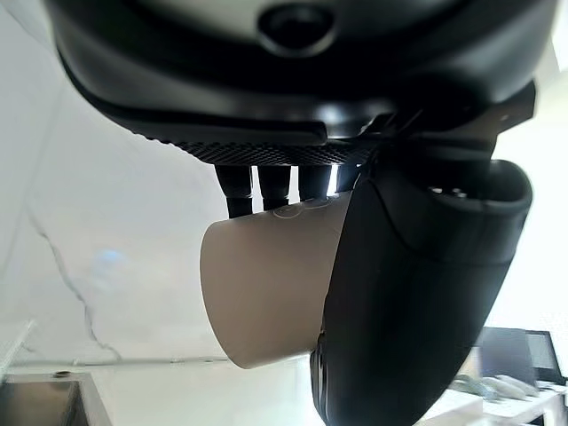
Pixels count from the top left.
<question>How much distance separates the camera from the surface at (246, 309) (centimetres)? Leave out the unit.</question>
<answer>10.4</answer>
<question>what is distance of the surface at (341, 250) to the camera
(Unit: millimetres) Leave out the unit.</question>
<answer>77</answer>
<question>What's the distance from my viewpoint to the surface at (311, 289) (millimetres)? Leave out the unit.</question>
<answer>98</answer>
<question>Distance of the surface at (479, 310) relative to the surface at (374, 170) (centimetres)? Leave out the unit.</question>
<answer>4.0</answer>
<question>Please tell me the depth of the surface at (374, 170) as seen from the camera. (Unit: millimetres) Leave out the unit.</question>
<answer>61</answer>
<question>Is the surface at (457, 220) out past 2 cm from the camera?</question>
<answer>yep</answer>
